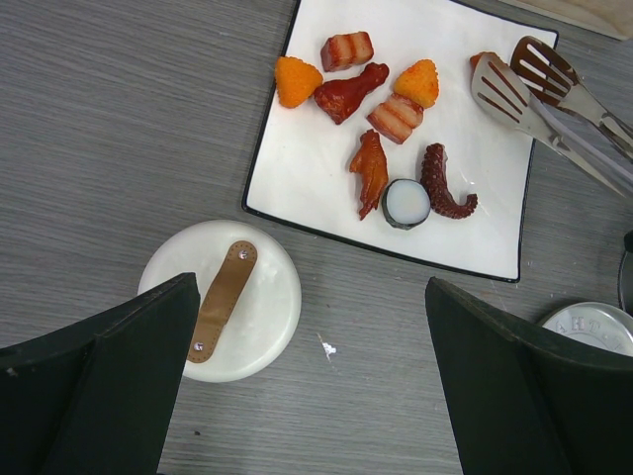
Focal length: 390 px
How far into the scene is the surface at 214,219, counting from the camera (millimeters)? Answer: 275
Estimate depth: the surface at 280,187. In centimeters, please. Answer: 26.8
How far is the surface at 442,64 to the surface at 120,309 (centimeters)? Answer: 30.0
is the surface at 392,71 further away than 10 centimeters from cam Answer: yes
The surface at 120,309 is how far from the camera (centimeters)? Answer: 10.4
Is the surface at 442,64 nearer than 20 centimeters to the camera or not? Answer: no
